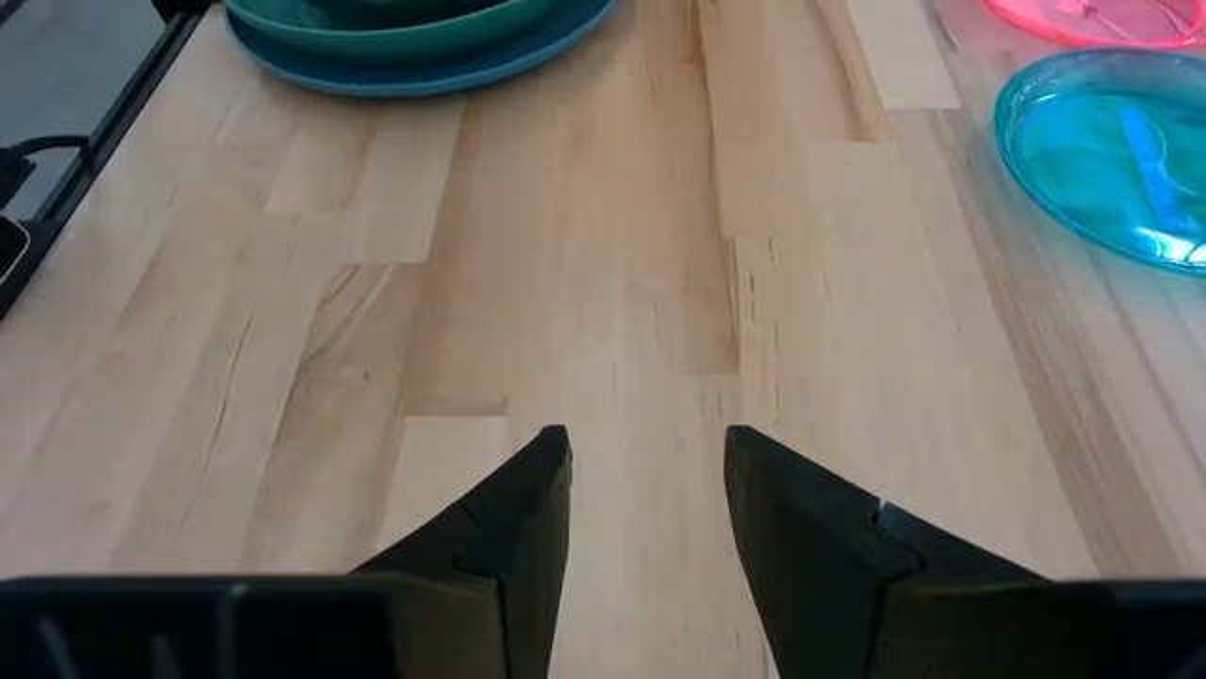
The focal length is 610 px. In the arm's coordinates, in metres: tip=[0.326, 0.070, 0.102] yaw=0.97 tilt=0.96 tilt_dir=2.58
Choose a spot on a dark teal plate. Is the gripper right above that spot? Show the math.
Dark teal plate: pixel (1099, 106)
Going straight down, the gripper lands at: (649, 593)
Offset right in the picture ≈ 0.246 m
Offset up in the picture ≈ 0.239 m
Picture right, in the arm's axes = (cos(yaw), sin(yaw)) = (cos(0.97), sin(0.97)) = (0.565, 0.825)
Picture up, in the arm's axes = (-sin(yaw), cos(yaw)) = (-0.825, 0.565)
Move = offset right × picture right + offset up × picture up = 0.246 × (0.565, 0.825) + 0.239 × (-0.825, 0.565) = (-0.058, 0.338) m
Goal = tip + move = (0.326, 0.070) + (-0.058, 0.338) = (0.268, 0.408) m
Distance to move = √((-0.058)² + 0.338²) = 0.343 m
Lined up (within 0.02 m)? 0.343 ≥ 0.02, so no
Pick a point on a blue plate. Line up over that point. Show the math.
Blue plate: pixel (328, 76)
Going straight down, the gripper lands at: (649, 593)
Offset right in the picture ≈ -0.168 m
Offset up in the picture ≈ 0.264 m
Picture right, in the arm's axes = (cos(yaw), sin(yaw)) = (cos(0.97), sin(0.97)) = (0.565, 0.825)
Picture up, in the arm's axes = (-sin(yaw), cos(yaw)) = (-0.825, 0.565)
Move = offset right × picture right + offset up × picture up = -0.168 × (0.565, 0.825) + 0.264 × (-0.825, 0.565) = (-0.313, 0.011) m
Goal = tip + move = (0.326, 0.070) + (-0.313, 0.011) = (0.013, 0.081) m
Distance to move = √((-0.313)² + 0.011²) = 0.313 m
Lined up before the move (within 0.02 m)? 0.313 ≥ 0.02, so no
